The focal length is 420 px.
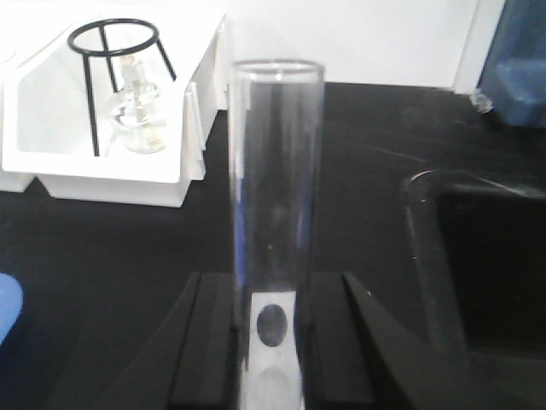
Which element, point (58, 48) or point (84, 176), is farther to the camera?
point (58, 48)

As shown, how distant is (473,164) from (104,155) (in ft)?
1.25

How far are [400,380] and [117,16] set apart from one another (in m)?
0.49

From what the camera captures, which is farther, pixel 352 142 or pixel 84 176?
pixel 352 142

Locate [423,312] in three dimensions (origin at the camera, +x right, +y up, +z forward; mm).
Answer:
(109, -87, 311)

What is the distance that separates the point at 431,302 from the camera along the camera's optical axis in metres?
0.32

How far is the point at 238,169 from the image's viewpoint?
0.09 metres

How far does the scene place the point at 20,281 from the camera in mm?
334

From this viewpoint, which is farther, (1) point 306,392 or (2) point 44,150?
(2) point 44,150

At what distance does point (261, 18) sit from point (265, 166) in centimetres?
50.6

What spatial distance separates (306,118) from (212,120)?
1.335 ft

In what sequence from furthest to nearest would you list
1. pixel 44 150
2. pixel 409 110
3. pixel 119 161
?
1. pixel 409 110
2. pixel 44 150
3. pixel 119 161

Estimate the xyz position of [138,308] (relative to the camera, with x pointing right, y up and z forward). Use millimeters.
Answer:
(-101, -87, 317)

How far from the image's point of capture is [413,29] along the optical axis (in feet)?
1.73

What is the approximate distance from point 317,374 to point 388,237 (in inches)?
11.72

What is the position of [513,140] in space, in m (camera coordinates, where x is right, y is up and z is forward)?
(0.258, 0.056, 0.461)

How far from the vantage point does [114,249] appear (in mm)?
357

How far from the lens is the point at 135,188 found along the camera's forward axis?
38.3 centimetres

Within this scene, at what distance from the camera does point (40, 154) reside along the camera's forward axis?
35.3 cm

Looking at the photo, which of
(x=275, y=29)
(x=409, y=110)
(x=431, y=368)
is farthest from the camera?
(x=275, y=29)

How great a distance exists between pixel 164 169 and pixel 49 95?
147mm

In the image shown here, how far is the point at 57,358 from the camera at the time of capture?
290 mm

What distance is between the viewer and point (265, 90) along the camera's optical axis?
7.9cm
